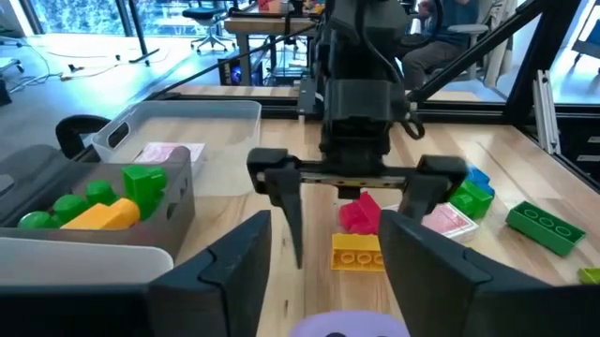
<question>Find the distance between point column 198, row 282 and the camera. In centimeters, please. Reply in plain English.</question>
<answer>From the viewpoint of this photo, point column 198, row 282 is 5.8 centimeters away.</answer>
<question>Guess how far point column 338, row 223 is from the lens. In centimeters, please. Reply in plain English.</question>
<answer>The estimated depth of point column 338, row 223 from the camera is 36.0 centimeters.</answer>
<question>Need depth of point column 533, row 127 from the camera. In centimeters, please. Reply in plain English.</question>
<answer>The distance between the lens and point column 533, row 127 is 56.7 centimeters.</answer>
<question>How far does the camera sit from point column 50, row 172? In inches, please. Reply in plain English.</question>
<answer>Point column 50, row 172 is at a depth of 14.1 inches.</answer>
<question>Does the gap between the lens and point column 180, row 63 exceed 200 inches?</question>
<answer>no</answer>
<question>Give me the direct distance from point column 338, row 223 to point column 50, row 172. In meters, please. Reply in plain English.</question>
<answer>Taking depth into account, point column 338, row 223 and point column 50, row 172 are 0.350 meters apart.</answer>
